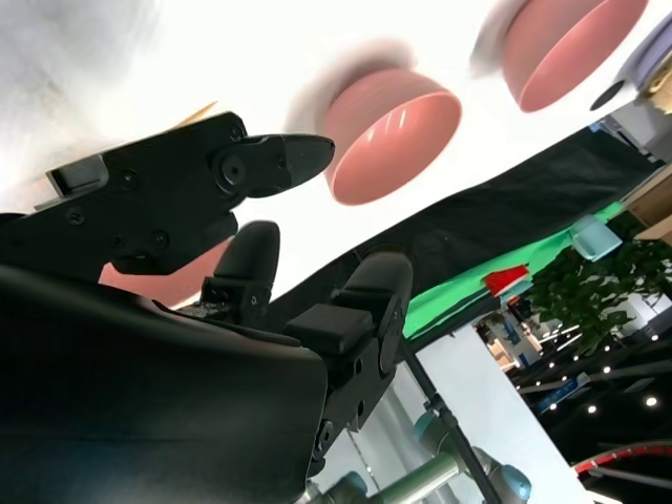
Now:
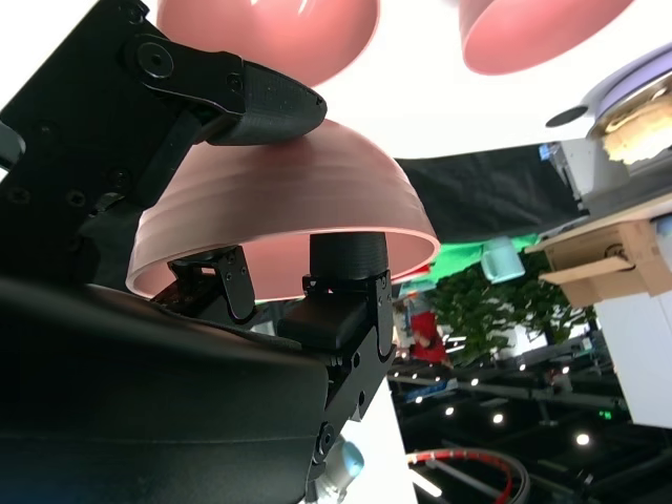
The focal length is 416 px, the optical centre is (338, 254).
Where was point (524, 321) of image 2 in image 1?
[636, 288]
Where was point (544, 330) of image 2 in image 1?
[662, 290]
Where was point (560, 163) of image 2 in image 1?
[613, 128]
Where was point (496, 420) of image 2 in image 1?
[650, 403]
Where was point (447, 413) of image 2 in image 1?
[591, 411]
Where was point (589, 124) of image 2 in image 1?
[632, 92]
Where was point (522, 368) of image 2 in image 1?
[654, 338]
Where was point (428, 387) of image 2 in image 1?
[559, 390]
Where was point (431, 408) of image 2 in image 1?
[571, 412]
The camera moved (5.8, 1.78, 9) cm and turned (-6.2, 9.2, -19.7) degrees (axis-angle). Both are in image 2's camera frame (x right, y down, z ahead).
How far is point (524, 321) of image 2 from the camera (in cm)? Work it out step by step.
Same point in image 1: (636, 288)
Lens distortion: small
Without the rotation = (636, 288) rotated by (6.2, -9.2, 19.7) degrees = (525, 320)
Shift in x = 525 − 524 = 1 px, too small to triangulate
Depth by eye ≈ 381.5 cm
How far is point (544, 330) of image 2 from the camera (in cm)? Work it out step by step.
Same point in image 1: (662, 290)
Lens distortion: small
Without the rotation = (662, 290) rotated by (6.2, -9.2, 19.7) degrees = (544, 329)
Shift in y = 329 − 330 = -1 px, too small to triangulate
Depth by eye ≈ 382.9 cm
